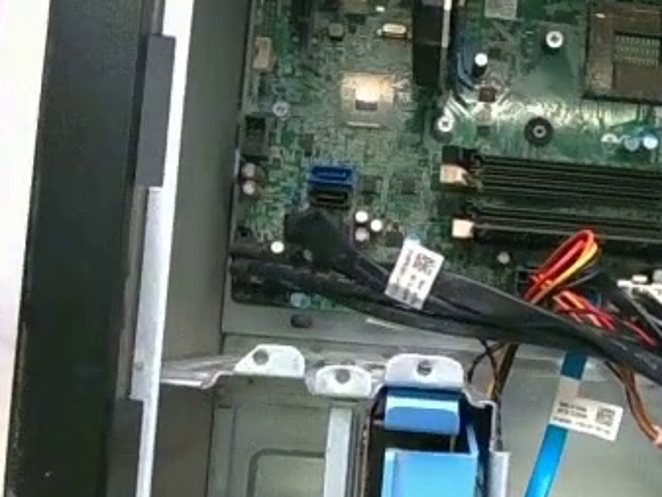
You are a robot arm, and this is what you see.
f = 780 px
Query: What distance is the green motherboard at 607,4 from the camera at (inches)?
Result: Its depth is about 12.5 inches.
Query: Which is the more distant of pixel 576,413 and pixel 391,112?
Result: Pixel 391,112 is the more distant one.
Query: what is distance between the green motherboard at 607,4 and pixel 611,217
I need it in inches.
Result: Close to 3.6 inches.
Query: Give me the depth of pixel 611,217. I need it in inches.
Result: Roughly 11.9 inches from the viewpoint.
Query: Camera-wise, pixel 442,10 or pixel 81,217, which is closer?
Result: The closer one is pixel 81,217.
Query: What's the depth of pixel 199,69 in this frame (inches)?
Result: Looks like 10.4 inches.
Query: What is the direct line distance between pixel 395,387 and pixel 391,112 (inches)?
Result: Around 6.7 inches, point to point.
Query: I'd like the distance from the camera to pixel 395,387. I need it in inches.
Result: Pixel 395,387 sits about 7.0 inches away.
